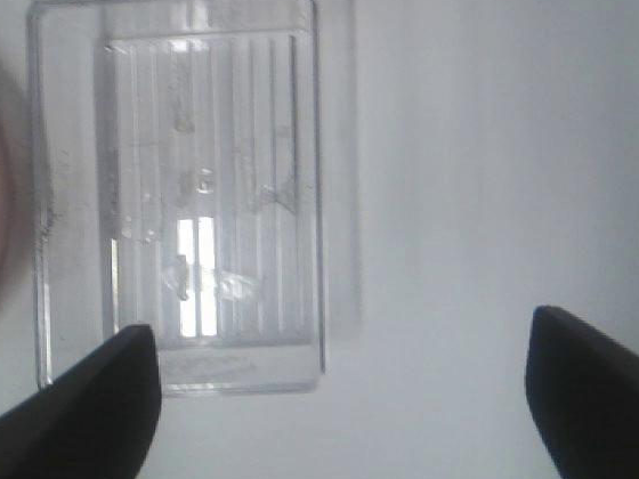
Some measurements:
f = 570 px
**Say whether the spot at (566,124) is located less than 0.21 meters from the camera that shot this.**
No

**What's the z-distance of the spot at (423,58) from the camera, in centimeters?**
30.2

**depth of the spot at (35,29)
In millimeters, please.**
283

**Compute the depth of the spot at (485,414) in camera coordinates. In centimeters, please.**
31.7

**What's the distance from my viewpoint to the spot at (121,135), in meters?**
0.317

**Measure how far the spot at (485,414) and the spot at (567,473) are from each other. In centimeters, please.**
22.3

